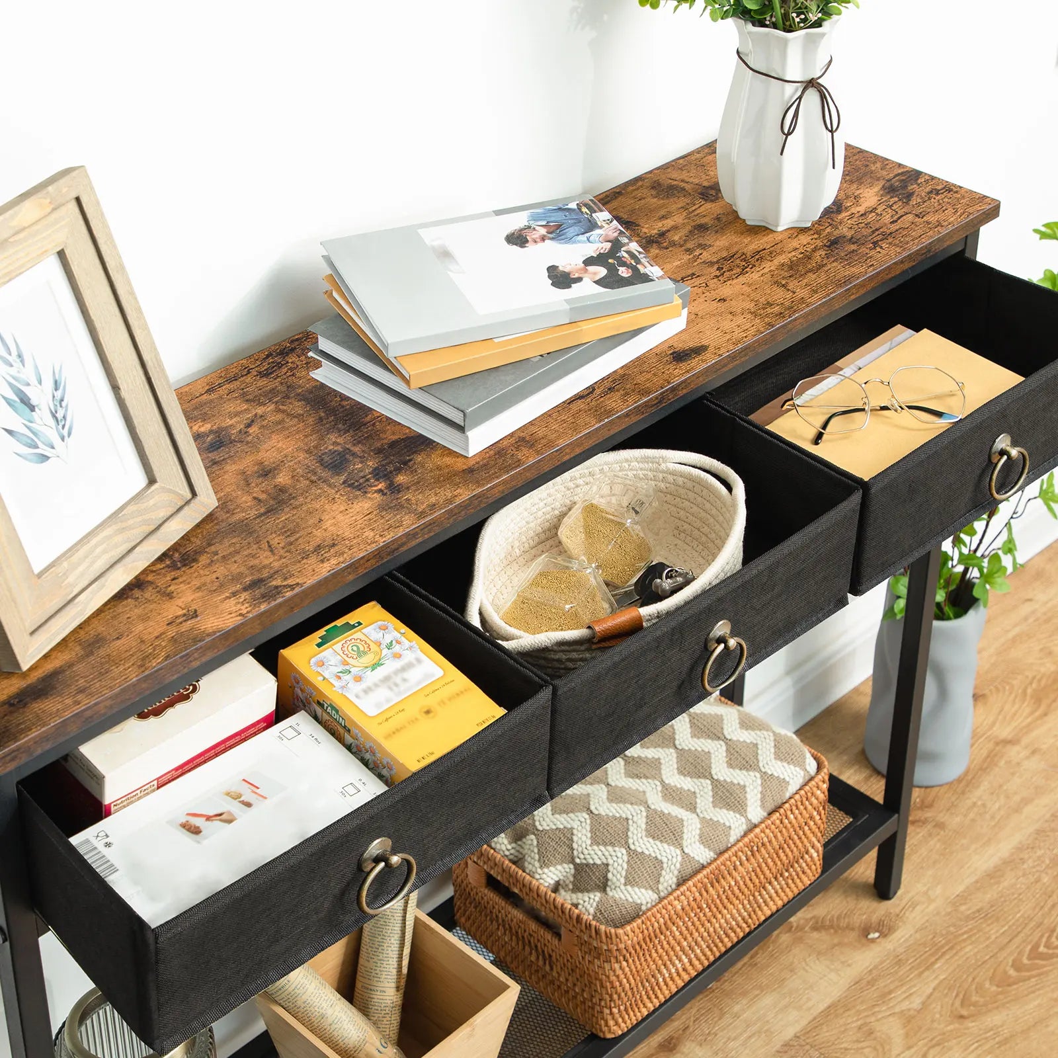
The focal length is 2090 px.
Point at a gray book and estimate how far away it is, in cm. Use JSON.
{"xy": [495, 381], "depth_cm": 148.7}
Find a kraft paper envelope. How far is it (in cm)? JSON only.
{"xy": [902, 426], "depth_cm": 169.1}
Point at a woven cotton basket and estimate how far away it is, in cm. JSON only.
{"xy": [676, 542], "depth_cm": 167.8}
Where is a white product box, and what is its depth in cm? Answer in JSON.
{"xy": [225, 818], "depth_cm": 137.6}
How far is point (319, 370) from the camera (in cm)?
156.6
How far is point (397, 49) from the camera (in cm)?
160.7
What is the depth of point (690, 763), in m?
1.89
